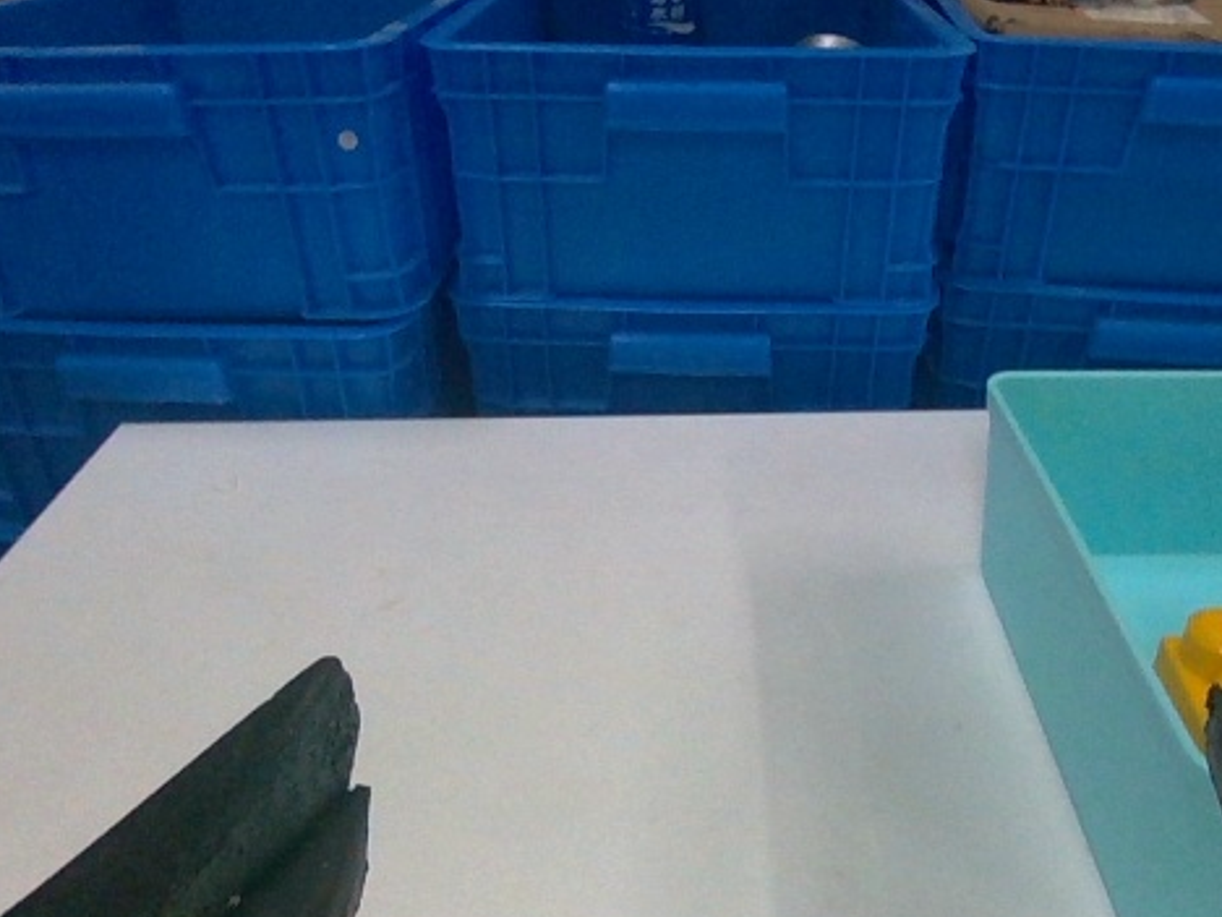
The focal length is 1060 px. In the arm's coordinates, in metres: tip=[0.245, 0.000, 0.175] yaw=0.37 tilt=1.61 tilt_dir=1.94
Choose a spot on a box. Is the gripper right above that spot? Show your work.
Box: pixel (1077, 667)
Where the gripper would land: below the image
Error right in the image ≈ 0.121 m
Error up in the image ≈ 0.209 m
Image right, in the arm's axes = (cos(yaw), sin(yaw)) = (cos(0.37), sin(0.37)) = (0.932, 0.362)
Image up, in the arm's axes = (-sin(yaw), cos(yaw)) = (-0.362, 0.932)
Move = error right · image right + error up · image up = 0.121 · (0.932, 0.362) + 0.209 · (-0.362, 0.932) = (0.037, 0.239) m
Goal = tip + move = (0.245, 0.000) + (0.037, 0.239) = (0.282, 0.239) m
Length of the move = √(0.037² + 0.239²) = 0.242 m
Lined up (within 0.02 m)? 0.242 ≥ 0.02, so no
